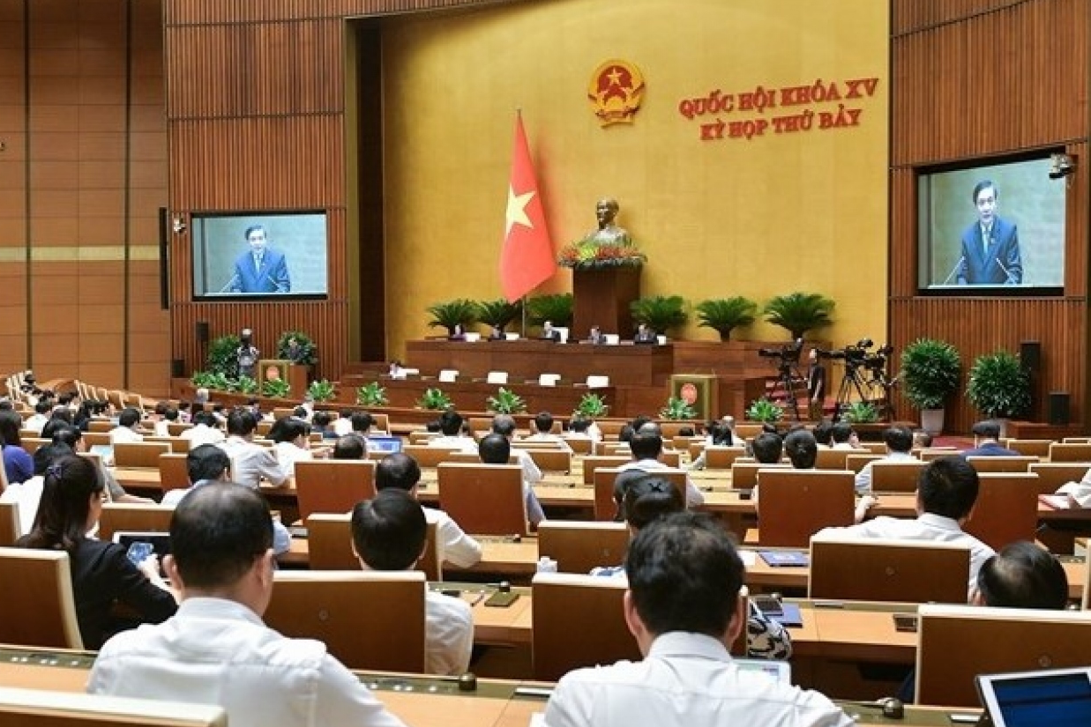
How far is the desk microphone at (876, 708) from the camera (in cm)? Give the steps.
Edge pixels: (845, 704), (905, 708)
Real size parallel to the image plane ≈ 11.9 cm
Size in the image = sqrt((905 - 845)^2 + (708 - 704)^2) = 60 px
Focal length ≈ 1410 px
Depth = focal length * real size / size in the image = 1410 * 11.9 / 60 = 279.6 cm
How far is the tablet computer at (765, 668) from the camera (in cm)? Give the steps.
Edge pixels: (734, 661), (790, 666)
Real size parallel to the image plane ≈ 10.4 cm
Size in the image = sqrt((790 - 734)^2 + (666 - 661)^2) = 56 px
Depth = focal length * real size / size in the image = 1410 * 10.4 / 56 = 261.9 cm
